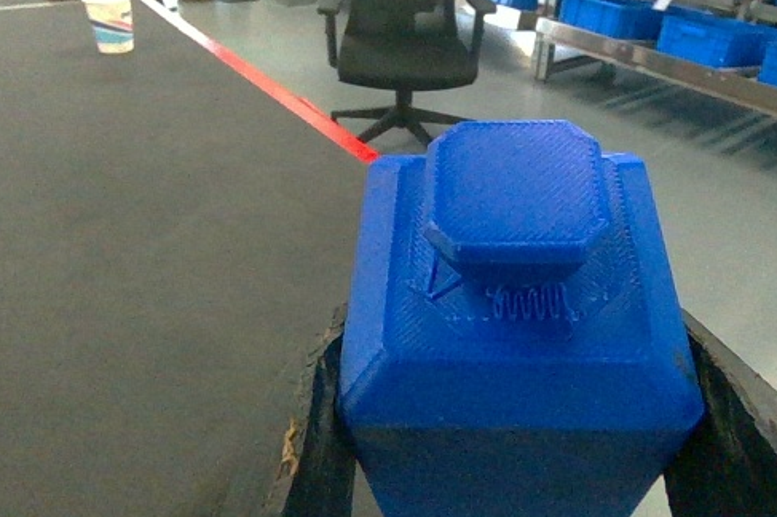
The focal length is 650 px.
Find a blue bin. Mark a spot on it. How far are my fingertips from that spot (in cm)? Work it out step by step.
Where the fingertips would meet: at (498, 333), depth ≈ 10.0 cm
Blue bin: at (517, 380), depth ≈ 7.3 cm
Ahead = object depth − fingertip depth = 7.3 − 10.0 = -2.7 cm
Right of the fingertips ≈ 0.0 cm
Down from the fingertips ≈ -0.1 cm
Distance = √(ahead² + right² + down²) = √((-2.7)² + 0.0² + (-0.1)²) = 2.7 cm
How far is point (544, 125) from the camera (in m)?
0.083
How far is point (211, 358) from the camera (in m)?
0.458
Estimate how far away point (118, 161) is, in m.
0.719
